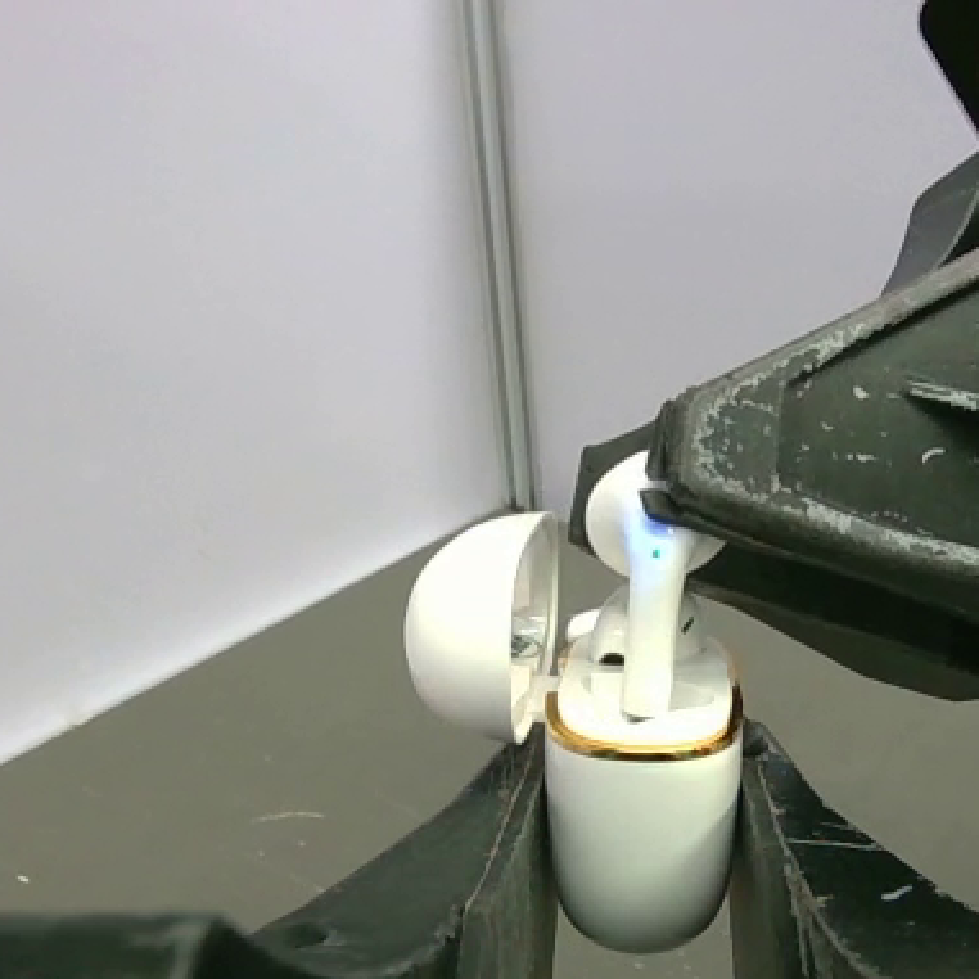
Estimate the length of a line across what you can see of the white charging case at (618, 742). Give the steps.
True size ≈ 5.2 cm
Opposite edges: (475, 528), (722, 898)
Size in pixels = √((722 - 475)² + (898 - 528)²) = 445 px
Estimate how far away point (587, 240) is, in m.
0.893
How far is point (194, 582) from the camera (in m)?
0.747
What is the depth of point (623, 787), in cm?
10.5
